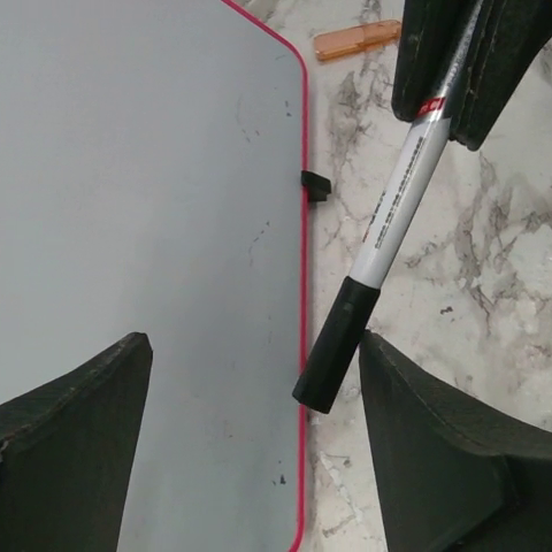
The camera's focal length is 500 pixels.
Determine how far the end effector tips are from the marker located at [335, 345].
2.7 cm

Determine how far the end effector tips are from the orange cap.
41.7 cm

